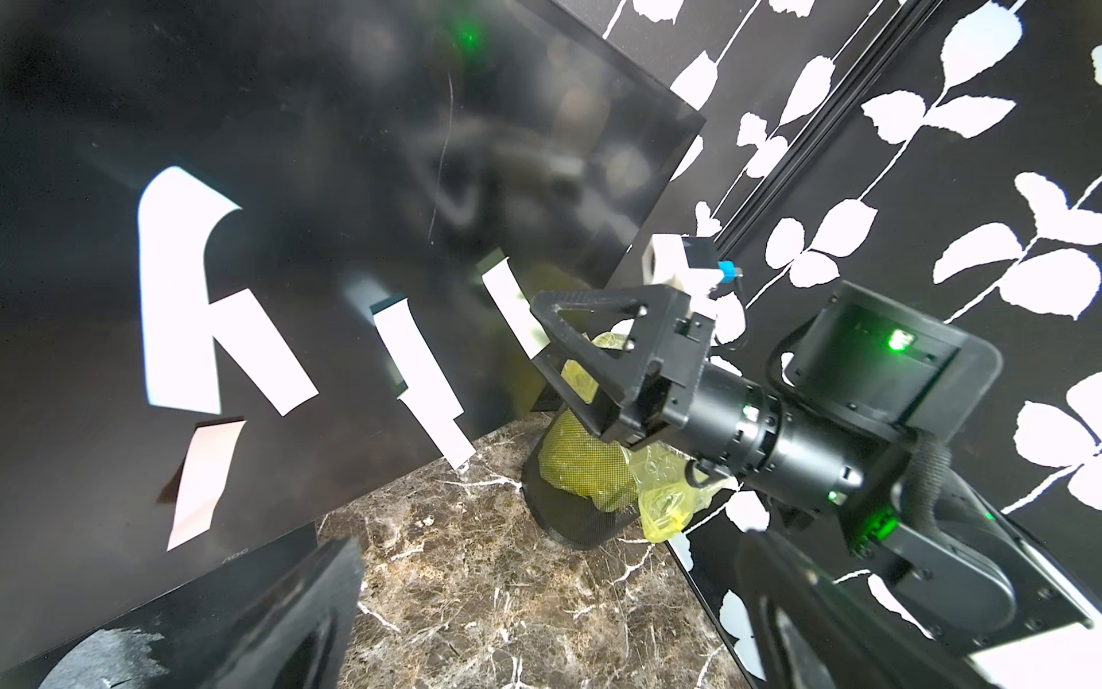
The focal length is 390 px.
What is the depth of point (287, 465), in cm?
23.6
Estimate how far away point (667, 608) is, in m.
0.640
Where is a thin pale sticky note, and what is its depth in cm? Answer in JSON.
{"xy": [212, 446], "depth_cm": 19.0}
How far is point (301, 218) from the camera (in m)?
0.149
